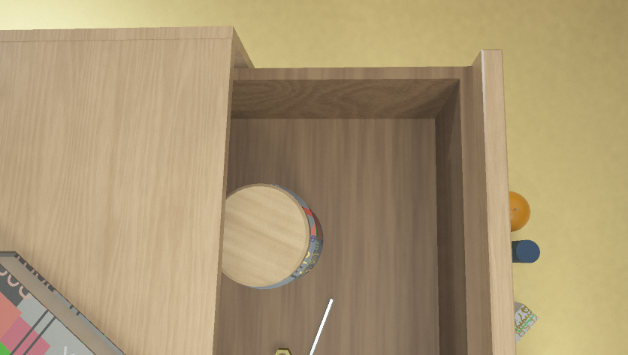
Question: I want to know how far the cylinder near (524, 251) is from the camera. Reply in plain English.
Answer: The scene depth at the cylinder near (524, 251) is 0.624 m.

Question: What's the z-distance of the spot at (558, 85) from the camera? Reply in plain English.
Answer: The spot at (558, 85) lies at roughly 0.725 m from the camera.

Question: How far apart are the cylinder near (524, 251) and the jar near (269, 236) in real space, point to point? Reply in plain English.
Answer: The 3D distance between the cylinder near (524, 251) and the jar near (269, 236) comes to 0.488 m.

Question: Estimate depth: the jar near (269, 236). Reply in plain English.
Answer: The distance between the lens and the jar near (269, 236) is 0.260 m.

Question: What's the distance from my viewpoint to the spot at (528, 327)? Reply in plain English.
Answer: From the lens, the spot at (528, 327) is about 0.606 m away.

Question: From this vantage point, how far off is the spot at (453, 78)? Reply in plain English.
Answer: From where the picture was taken, the spot at (453, 78) is about 0.280 m away.

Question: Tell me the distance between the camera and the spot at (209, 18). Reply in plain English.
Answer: Relative to the camera, the spot at (209, 18) sits at a depth of 0.796 m.

